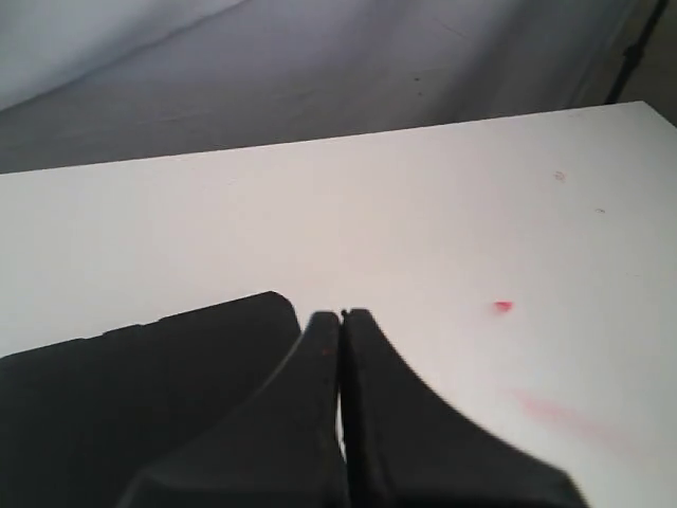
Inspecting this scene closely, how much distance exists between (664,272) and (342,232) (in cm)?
36.4

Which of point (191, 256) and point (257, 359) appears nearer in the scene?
point (257, 359)

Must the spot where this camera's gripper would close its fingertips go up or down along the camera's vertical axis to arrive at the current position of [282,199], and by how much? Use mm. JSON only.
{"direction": "up", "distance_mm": 67}

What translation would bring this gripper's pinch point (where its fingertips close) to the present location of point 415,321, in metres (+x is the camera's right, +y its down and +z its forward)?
(0.073, 0.054, 0.374)

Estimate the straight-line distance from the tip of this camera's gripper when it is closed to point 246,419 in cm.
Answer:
5.0

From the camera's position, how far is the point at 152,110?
850mm

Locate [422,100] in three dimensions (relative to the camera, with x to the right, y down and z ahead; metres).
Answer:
(0.175, -0.266, 1.063)

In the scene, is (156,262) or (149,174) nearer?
(156,262)

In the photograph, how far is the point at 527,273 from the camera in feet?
1.826

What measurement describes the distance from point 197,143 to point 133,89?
0.152m

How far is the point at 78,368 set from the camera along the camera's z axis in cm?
37.3

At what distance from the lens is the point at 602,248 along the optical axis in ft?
1.966

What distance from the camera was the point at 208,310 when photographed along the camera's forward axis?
0.405 m

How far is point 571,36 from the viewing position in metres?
1.054

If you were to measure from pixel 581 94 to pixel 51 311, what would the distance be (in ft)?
3.755

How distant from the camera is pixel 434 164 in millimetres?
664

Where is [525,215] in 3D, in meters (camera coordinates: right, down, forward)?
(0.223, -0.018, 0.620)

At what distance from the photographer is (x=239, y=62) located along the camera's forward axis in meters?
0.851

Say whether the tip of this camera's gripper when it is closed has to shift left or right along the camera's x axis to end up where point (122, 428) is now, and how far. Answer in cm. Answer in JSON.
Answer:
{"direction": "left", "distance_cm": 14.3}

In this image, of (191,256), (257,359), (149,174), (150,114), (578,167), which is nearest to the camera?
(257,359)

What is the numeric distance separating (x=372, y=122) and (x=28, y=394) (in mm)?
832

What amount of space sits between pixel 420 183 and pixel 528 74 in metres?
0.617

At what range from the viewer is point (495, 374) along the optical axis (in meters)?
0.468

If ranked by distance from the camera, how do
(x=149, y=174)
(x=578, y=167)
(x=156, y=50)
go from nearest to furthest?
(x=149, y=174) → (x=578, y=167) → (x=156, y=50)

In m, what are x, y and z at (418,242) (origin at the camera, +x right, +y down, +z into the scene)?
(0.089, 0.013, 0.564)

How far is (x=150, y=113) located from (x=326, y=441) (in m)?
0.872

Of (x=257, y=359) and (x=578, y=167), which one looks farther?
(x=578, y=167)
